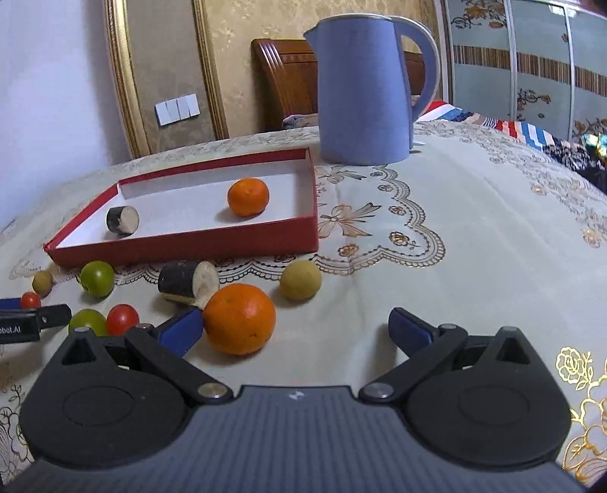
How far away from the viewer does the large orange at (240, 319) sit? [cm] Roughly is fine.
The large orange at (240, 319) sits about 15 cm away.
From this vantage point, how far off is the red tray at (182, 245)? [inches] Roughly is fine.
It's 9 in away.
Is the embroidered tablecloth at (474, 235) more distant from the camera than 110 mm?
Yes
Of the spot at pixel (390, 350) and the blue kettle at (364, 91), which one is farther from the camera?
The blue kettle at (364, 91), by depth.
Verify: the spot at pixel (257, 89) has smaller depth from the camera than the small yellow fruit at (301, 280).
No
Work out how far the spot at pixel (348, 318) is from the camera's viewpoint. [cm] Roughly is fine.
It's about 17 cm away.
